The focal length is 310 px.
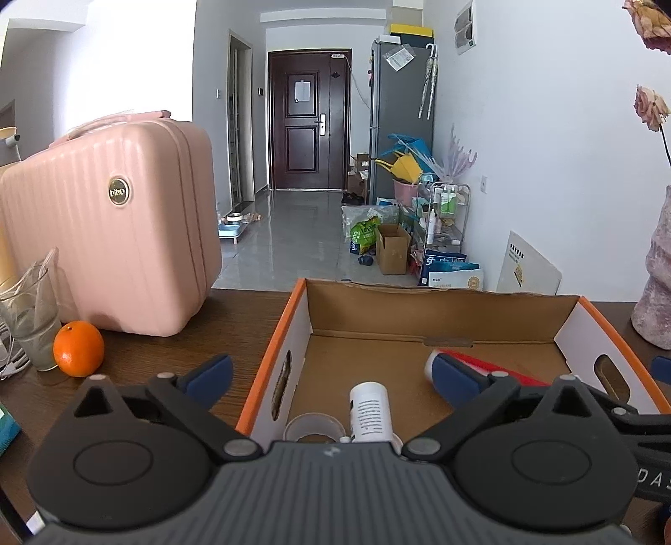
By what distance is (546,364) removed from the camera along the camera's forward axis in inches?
11.22

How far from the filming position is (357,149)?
4.167 metres

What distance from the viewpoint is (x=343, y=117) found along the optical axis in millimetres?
3980

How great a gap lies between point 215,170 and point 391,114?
5.569ft

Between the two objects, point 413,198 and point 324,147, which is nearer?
point 413,198

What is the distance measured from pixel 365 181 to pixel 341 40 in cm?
218.1

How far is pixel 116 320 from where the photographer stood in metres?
0.295

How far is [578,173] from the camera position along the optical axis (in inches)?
28.87

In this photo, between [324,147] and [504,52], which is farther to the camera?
[324,147]

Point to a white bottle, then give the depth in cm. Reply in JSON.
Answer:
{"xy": [369, 413], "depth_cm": 19.7}

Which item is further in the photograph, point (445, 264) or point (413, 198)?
point (413, 198)

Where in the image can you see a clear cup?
(34, 323)

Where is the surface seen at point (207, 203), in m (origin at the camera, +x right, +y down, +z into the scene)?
(-0.146, -0.087, 0.335)

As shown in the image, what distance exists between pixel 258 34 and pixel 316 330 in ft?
14.730

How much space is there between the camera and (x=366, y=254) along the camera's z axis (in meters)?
2.414

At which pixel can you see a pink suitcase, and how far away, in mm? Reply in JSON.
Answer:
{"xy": [109, 235], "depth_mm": 245}

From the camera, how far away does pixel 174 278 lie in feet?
0.912

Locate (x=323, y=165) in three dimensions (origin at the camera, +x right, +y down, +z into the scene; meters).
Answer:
(-0.144, -1.634, 4.317)

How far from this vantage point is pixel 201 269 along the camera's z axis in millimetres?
329

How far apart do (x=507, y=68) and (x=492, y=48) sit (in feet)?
0.756
